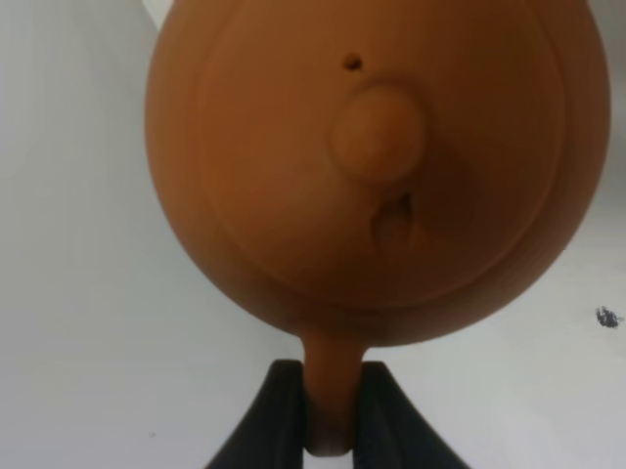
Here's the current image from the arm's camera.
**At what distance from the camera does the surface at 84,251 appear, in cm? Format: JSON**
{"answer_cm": 38.6}

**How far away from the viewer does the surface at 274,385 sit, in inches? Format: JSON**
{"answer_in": 3.7}

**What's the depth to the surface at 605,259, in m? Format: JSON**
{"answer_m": 0.183}

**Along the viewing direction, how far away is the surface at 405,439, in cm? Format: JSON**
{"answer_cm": 7.9}

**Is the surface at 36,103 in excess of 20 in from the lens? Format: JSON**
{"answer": false}

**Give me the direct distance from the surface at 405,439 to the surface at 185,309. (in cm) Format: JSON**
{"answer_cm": 34.8}

